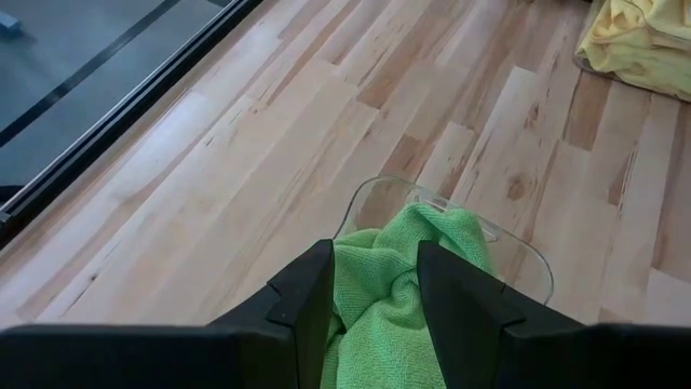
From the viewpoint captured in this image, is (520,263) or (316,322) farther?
(520,263)

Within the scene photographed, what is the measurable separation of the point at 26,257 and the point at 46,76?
1923mm

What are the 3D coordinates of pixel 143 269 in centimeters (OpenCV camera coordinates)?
(-22.1, 7.8, 37.4)

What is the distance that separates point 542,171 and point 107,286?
1.688 feet

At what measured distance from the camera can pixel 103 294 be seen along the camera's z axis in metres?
0.361

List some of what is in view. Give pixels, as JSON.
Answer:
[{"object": "clear basket", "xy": [523, 259]}]

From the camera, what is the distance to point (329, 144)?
1.471 ft

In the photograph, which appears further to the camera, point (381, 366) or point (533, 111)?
point (533, 111)

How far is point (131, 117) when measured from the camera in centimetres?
45.8

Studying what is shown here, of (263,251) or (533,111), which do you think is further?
(533,111)

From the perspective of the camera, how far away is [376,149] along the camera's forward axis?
44.4cm

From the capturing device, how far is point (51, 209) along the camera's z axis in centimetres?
40.4

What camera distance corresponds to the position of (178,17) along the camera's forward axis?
1.960 m

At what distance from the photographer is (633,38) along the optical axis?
0.449 meters

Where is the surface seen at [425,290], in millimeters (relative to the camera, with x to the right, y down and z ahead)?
(21, 26, 96)

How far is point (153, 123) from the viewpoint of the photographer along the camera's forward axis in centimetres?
46.1

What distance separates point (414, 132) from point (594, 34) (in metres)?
0.294

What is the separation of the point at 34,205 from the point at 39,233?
3.6 cm
